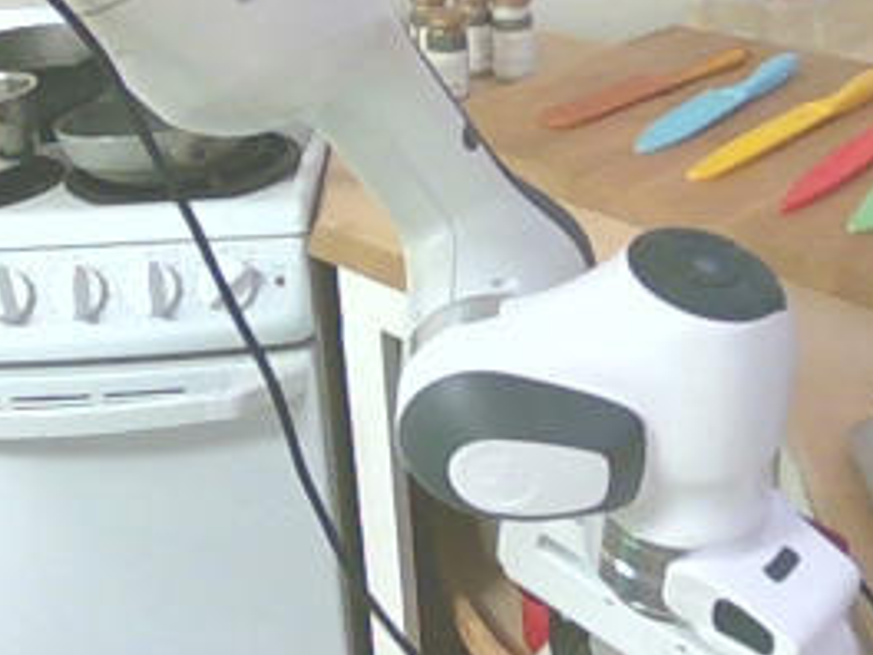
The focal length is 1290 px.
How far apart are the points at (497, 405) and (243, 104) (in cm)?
17.4
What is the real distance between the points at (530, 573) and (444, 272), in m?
0.203
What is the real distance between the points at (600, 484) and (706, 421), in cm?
5.3
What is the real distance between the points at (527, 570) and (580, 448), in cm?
19.9
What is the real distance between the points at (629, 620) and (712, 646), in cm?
4.8
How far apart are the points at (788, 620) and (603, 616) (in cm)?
12.7
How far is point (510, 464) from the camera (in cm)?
55.8
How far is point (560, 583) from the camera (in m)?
0.703
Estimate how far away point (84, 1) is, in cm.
46.8
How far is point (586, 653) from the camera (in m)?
0.725
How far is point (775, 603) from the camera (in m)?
0.586
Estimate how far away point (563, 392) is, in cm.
55.0
